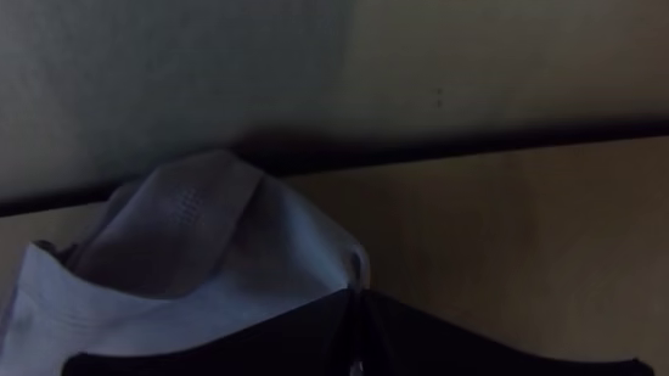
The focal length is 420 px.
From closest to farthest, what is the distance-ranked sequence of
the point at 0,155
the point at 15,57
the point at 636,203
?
1. the point at 15,57
2. the point at 636,203
3. the point at 0,155

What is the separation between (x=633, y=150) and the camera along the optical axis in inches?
5.27

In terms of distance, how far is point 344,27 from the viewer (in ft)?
0.35

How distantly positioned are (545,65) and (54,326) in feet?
0.62

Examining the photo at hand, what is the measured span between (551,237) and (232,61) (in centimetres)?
11.7

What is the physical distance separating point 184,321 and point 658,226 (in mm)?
167

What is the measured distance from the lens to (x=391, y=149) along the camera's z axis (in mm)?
152

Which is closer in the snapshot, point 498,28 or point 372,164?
point 498,28

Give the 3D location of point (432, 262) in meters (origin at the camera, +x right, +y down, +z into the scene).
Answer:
(0.031, 0.024, 0.130)

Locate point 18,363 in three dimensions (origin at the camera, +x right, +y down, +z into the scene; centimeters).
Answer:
(-12.3, 6.6, 11.6)

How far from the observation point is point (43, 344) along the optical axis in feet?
0.38

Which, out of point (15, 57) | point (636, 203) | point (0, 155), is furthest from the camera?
point (0, 155)

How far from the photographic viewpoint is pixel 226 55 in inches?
4.49

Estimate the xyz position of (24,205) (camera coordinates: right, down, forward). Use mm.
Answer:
(-167, 9, 180)

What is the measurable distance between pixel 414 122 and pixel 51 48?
4.93 inches

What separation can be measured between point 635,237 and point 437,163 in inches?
3.14

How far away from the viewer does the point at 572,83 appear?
0.13 metres

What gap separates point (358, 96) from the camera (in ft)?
0.44

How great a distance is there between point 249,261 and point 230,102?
0.05 metres

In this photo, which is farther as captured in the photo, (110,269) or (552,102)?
(552,102)

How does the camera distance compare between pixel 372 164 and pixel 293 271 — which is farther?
pixel 372 164

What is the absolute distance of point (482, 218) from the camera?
13.3 cm

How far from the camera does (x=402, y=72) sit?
0.409 ft
